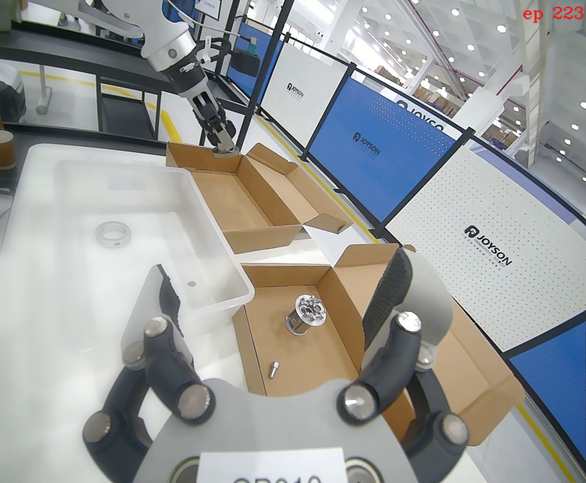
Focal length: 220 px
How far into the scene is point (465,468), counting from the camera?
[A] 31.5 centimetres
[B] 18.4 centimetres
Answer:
A
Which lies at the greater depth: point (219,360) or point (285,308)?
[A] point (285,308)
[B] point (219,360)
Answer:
A
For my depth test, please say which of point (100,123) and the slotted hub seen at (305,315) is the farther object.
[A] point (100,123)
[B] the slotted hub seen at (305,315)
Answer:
A
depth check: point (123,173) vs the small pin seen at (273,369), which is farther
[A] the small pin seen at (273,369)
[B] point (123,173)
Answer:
B
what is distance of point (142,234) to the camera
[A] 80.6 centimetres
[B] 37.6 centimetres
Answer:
B
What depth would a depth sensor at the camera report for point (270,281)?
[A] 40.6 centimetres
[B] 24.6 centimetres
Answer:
A
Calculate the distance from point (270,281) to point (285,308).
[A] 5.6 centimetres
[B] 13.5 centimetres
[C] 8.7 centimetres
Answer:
A
